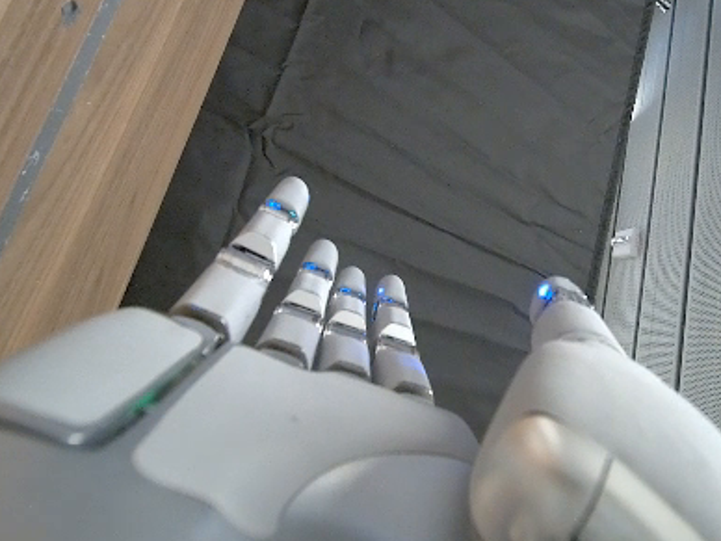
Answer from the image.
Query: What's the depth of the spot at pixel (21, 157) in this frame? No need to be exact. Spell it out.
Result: twenty-eight centimetres
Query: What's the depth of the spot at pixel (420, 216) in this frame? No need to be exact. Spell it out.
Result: seventy-eight centimetres
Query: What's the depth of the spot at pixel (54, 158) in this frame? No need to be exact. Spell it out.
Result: thirty-two centimetres
